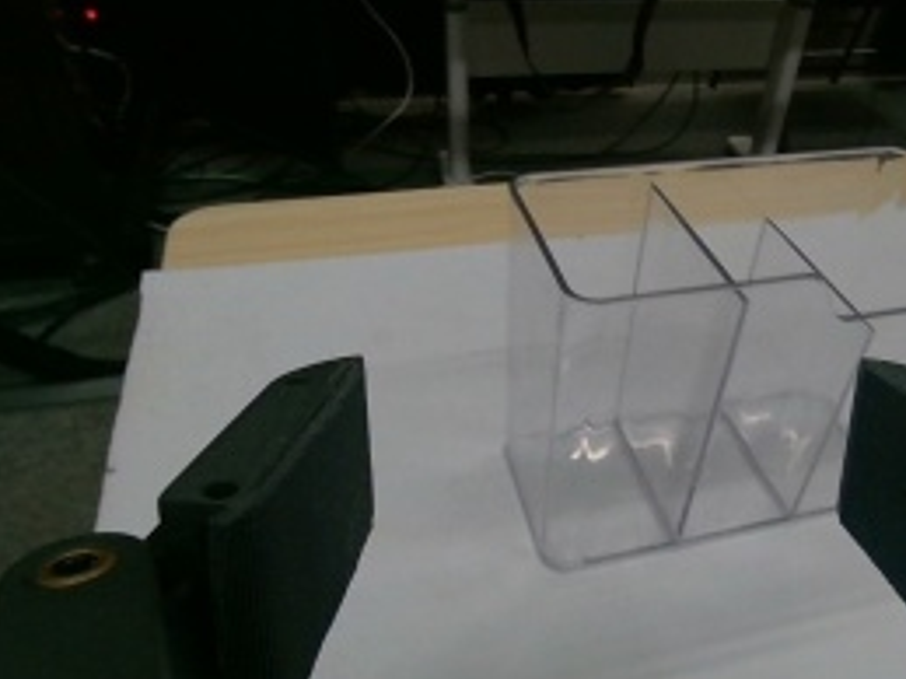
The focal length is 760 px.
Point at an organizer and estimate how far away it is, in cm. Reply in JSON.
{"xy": [669, 309], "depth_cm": 18.1}
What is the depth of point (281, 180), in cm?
169.2
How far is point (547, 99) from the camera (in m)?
2.118
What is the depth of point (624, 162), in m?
1.874
